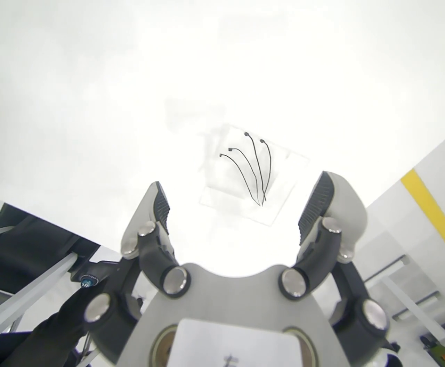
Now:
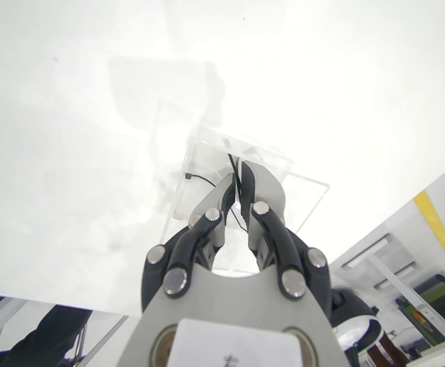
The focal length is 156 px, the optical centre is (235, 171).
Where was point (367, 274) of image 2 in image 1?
[384, 300]
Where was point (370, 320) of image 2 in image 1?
[389, 355]
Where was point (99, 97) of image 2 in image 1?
[174, 104]
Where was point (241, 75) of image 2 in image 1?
[253, 93]
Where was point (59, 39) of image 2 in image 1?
[160, 74]
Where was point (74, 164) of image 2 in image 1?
[152, 143]
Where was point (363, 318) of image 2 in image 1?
[381, 352]
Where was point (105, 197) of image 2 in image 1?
[164, 166]
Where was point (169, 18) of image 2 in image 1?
[217, 64]
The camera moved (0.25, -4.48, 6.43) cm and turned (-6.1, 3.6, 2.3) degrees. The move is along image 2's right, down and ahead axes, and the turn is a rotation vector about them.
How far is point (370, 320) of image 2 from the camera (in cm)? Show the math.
Same point in image 1: (389, 355)
Lens distortion: too large to triangulate
Depth ≈ 140.9 cm
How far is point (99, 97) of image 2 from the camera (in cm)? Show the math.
Same point in image 1: (174, 104)
Lens distortion: small
Corrected for the turn = (174, 104) rotated by (6.1, -3.6, -2.3) degrees = (155, 84)
Shift in x = 155 - 99 = 56 px
Pixels from centre = 155 - 235 = -80 px
Depth = (focal length * move right - pixels from centre * move ahead) / shift = (156 * 0.25 - (-80) * 6.43) / 56 = (39 - (-514.4)) / 56 = 553.4 / 56 = 9.9 cm
